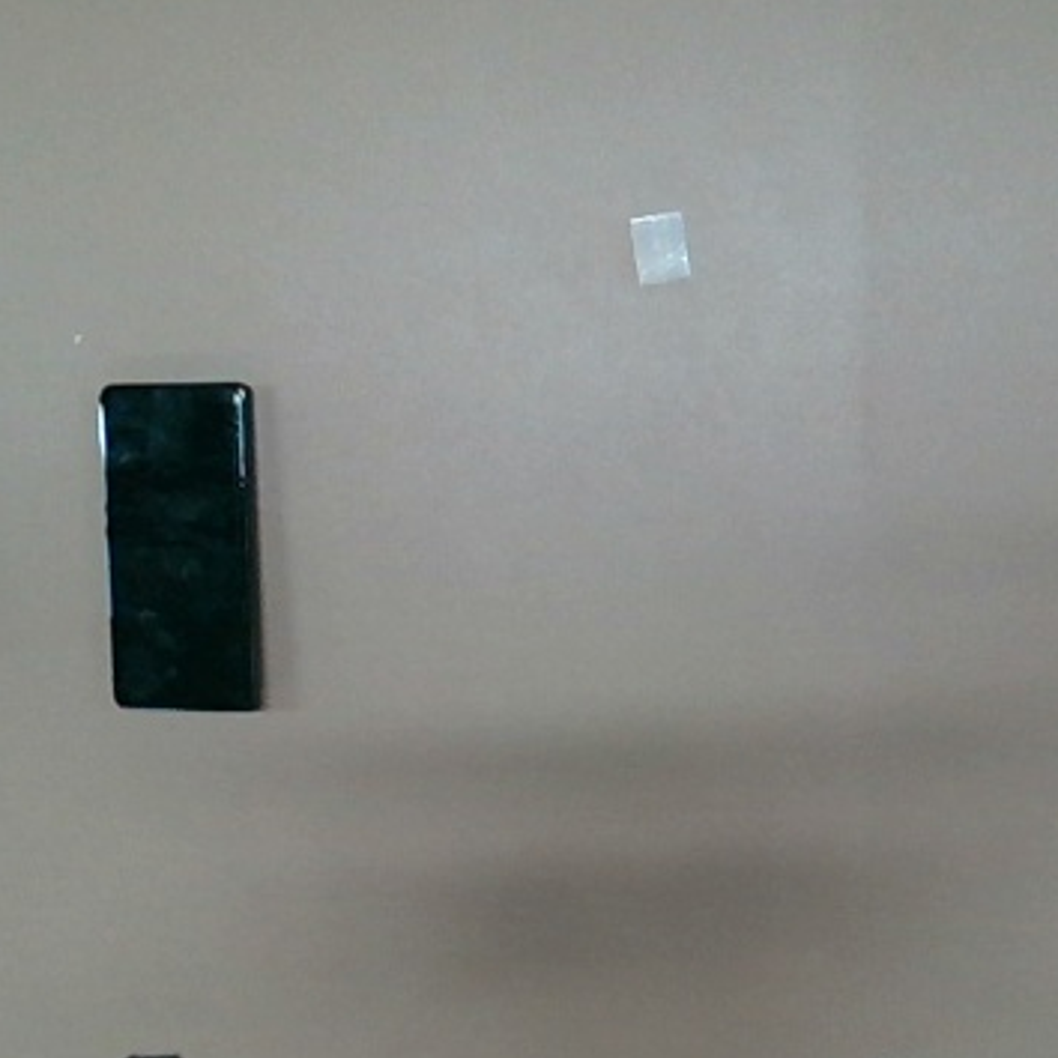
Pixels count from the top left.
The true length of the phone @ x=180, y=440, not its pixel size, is 154 millimetres.
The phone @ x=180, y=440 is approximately 72 millimetres in width.
